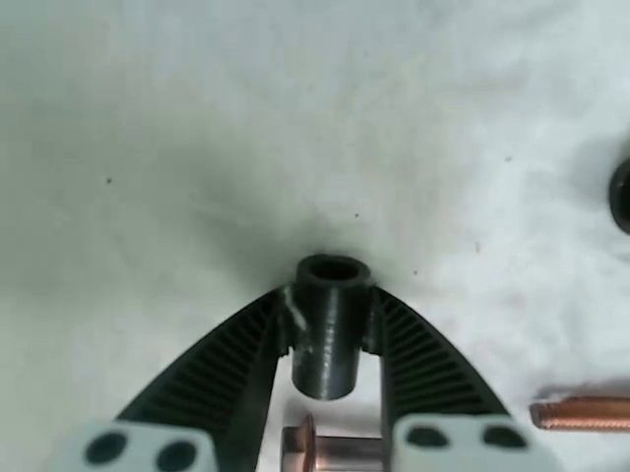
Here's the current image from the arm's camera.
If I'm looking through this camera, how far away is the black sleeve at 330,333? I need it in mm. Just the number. 115
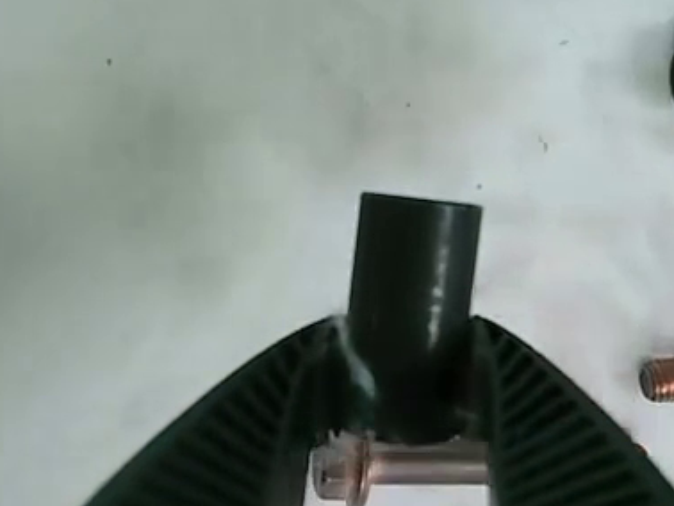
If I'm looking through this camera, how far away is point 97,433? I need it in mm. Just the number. 169
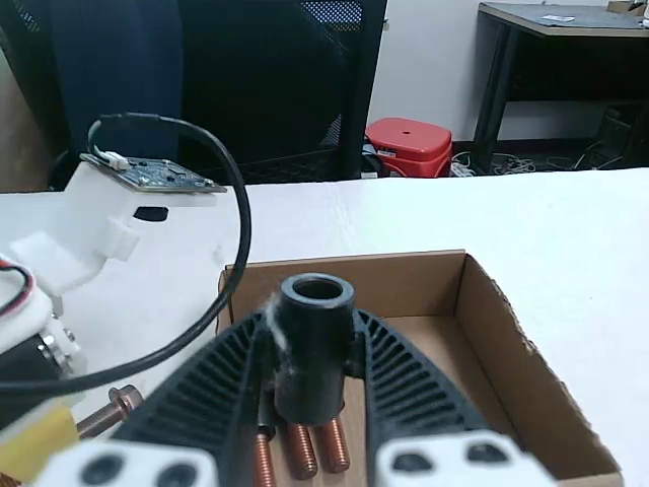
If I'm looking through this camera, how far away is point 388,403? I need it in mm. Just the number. 91
